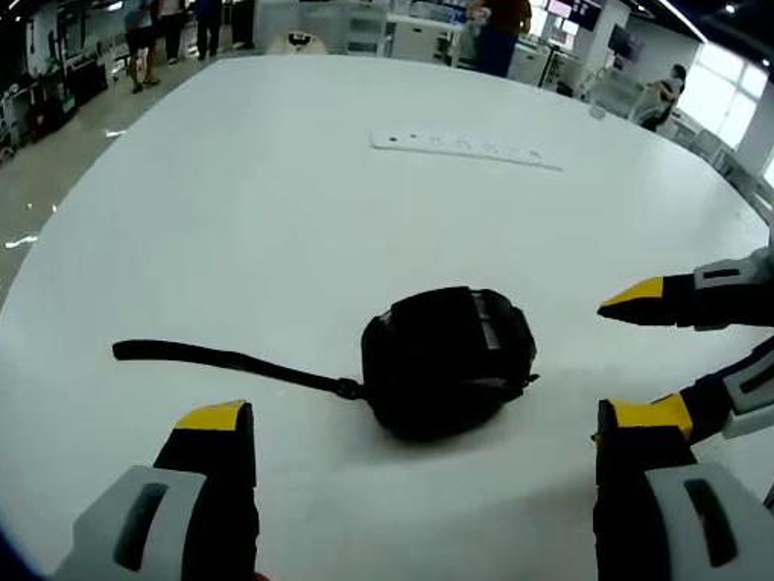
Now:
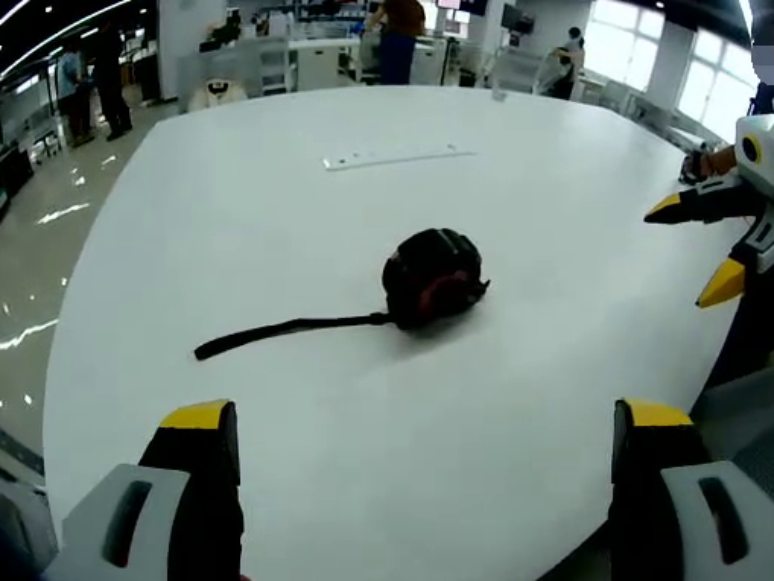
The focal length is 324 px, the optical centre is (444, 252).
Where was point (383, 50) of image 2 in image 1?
[482, 42]
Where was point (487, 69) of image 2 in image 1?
[586, 87]
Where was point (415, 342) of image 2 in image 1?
[396, 442]
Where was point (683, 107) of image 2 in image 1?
[769, 176]
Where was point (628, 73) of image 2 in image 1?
[722, 127]
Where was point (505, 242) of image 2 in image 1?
[575, 306]
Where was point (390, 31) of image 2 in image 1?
[490, 23]
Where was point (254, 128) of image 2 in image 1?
[311, 83]
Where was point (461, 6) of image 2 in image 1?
[571, 16]
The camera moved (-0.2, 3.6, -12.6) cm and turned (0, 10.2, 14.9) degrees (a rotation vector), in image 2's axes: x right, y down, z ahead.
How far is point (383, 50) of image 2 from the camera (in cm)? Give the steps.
In image 1: (482, 42)
Lens distortion: too large to triangulate
Depth ~ 273.7 cm
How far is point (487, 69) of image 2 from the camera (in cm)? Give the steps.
In image 1: (586, 87)
Lens distortion: too large to triangulate
Depth ~ 356.3 cm
